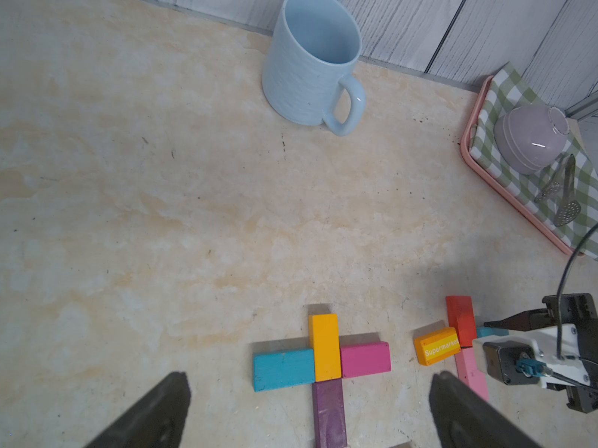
point [479, 168] observed depth	0.406 metres
point [592, 25] or point [249, 102] nearer camera	point [249, 102]
range to point [462, 322]	0.313 metres
point [576, 58] z-depth	0.467 metres
distance from camera to point [533, 294]	0.391 metres
point [47, 394] observed depth	0.191 metres
